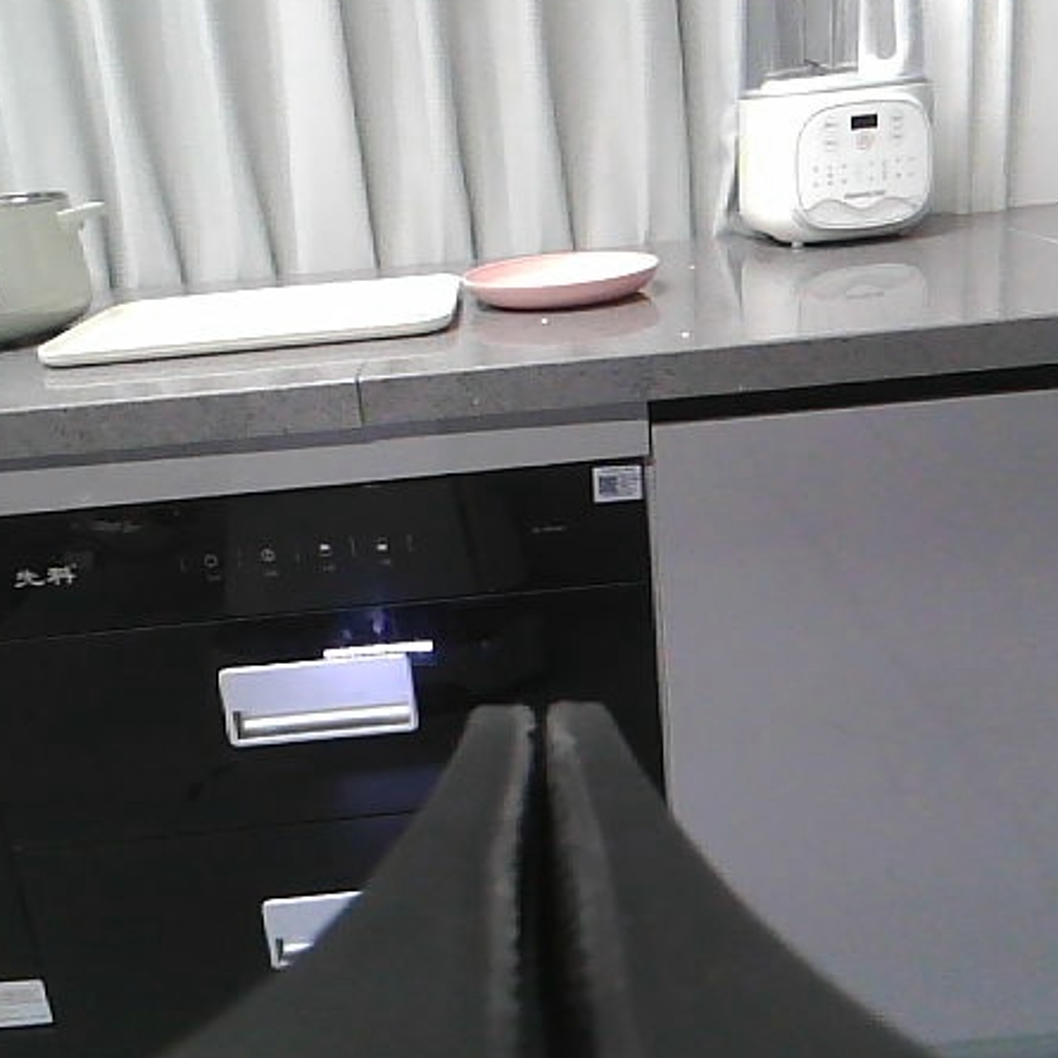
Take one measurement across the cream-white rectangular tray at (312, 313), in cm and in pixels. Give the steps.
Physical span ≈ 38.1 cm
Edges: (54, 337), (454, 301)
Span in pixels = √((454 - 54)² + (337 - 301)²) = 402 px
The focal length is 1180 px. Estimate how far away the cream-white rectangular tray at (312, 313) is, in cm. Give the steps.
Distance from the camera = focal length · physical span / span in pixels = 1180 · 38.1 / 402 = 111.8 cm
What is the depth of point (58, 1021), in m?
1.144
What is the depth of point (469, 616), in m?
1.011
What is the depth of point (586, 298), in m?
1.107
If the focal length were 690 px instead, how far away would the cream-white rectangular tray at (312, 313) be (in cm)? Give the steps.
Distance from the camera = focal length · physical span / span in pixels = 690 · 38.1 / 402 = 65.4 cm
